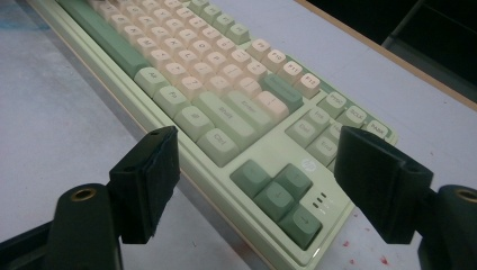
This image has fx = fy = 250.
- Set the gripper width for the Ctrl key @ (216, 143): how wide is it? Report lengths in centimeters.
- 2.2 cm
